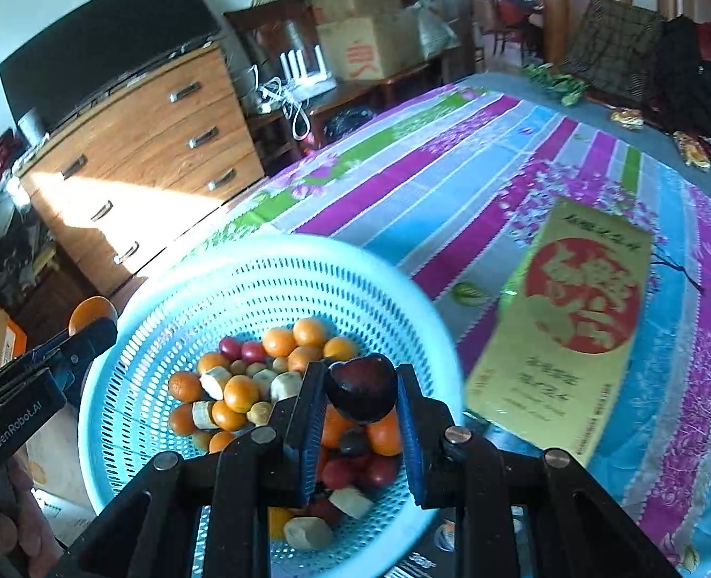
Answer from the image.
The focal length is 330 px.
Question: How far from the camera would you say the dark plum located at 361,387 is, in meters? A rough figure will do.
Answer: 0.11

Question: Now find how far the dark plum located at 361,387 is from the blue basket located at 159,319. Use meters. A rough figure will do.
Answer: 0.30

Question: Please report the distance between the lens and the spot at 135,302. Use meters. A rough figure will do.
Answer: 0.30

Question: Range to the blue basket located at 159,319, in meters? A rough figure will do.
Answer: 0.32

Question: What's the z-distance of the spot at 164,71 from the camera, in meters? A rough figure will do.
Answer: 0.72

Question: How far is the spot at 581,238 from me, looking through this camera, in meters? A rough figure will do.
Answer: 0.26

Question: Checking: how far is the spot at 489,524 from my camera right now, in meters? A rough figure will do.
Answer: 0.05

